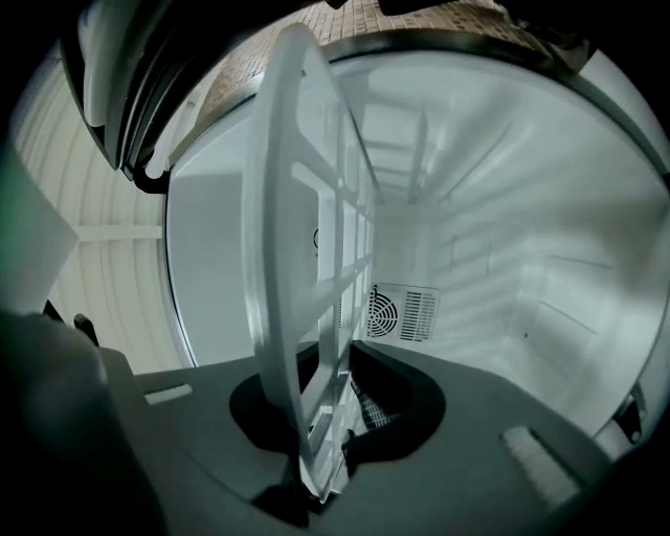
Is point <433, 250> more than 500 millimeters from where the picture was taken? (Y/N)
N

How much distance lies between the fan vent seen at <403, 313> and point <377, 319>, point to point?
45 millimeters

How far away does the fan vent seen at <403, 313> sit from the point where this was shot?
244 millimeters

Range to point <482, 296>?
197 millimeters

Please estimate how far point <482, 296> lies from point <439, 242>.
115 millimeters

